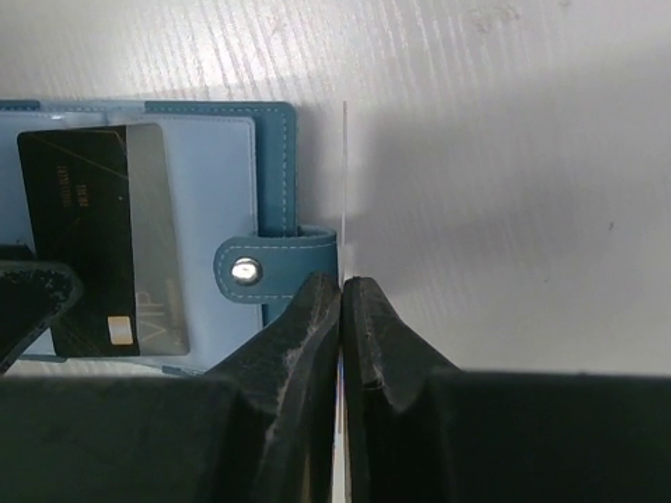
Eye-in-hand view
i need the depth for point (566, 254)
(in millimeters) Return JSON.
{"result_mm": 203}
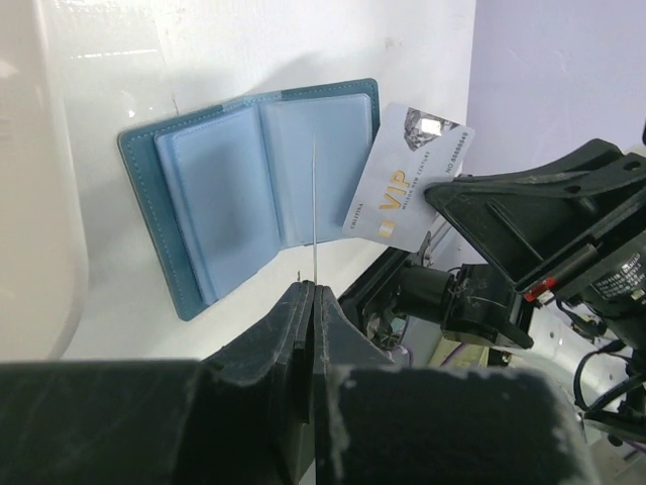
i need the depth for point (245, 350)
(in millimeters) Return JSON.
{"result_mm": 83}
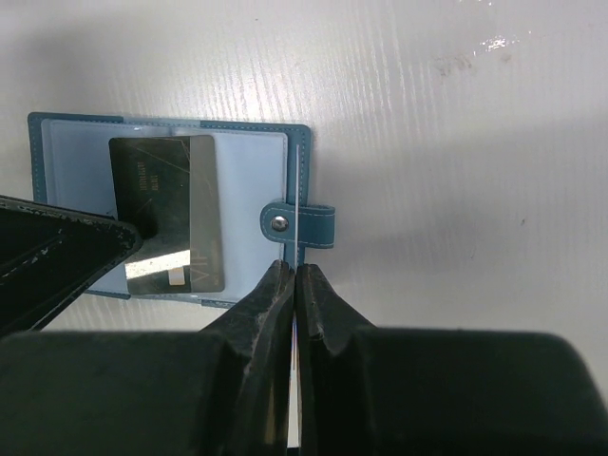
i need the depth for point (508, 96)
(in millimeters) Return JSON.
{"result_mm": 180}
